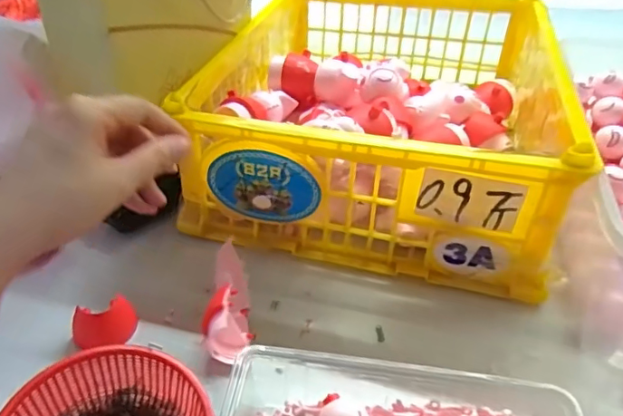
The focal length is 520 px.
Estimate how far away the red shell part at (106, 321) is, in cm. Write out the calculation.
Edges: (71, 321), (138, 321)
Actual size ≈ 5.5 cm
Size in the image = 138 − 71 = 67 px
Distance from the camera = focal length × actual size / size in the image = 520 × 5.5 / 67 = 42.7 cm
